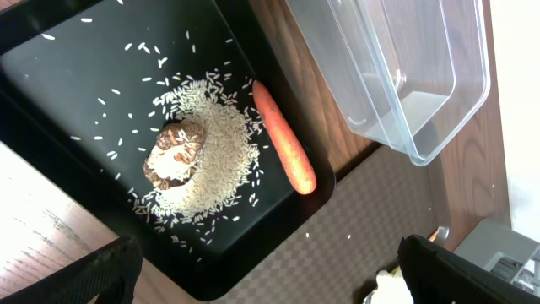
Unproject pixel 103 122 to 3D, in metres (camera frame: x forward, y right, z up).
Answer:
(0.220, -0.136, 0.025)

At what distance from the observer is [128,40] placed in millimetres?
213

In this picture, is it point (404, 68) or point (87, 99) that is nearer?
point (87, 99)

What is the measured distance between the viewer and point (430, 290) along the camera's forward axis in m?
0.081

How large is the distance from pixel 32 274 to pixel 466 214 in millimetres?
704

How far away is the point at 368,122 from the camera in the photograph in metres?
0.301

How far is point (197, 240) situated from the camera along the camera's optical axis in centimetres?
28.8

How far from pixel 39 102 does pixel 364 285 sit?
493mm

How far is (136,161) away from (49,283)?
192 mm

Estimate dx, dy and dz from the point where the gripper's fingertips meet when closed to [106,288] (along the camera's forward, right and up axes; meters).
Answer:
(-0.019, -0.046, -0.005)

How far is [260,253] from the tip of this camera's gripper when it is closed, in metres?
0.216

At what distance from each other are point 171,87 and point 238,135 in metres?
0.076

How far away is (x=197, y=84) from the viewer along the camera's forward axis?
0.806 ft

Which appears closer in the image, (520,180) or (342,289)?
(342,289)

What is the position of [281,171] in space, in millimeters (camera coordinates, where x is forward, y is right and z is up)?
(316, 11, -22)

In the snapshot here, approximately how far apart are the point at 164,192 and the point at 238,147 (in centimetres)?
8.1

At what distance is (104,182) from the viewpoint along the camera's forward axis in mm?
232

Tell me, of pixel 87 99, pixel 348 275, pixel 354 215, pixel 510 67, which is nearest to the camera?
pixel 87 99

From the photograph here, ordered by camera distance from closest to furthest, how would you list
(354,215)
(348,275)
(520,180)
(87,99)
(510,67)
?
(87,99) → (354,215) → (348,275) → (510,67) → (520,180)

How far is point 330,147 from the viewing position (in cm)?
34.2

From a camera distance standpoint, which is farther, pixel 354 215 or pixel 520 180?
pixel 520 180

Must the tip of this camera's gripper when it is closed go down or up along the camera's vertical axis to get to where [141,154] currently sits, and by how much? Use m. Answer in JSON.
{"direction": "up", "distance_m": 0.032}

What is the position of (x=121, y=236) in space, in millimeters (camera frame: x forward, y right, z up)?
(213, -118, -65)

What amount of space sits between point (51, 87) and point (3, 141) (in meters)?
0.053

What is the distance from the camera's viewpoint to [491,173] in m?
0.582

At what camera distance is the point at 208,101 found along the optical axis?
25.4 cm

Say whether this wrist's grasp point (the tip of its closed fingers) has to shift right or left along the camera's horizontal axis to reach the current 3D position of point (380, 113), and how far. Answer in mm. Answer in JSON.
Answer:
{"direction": "right", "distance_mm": 105}
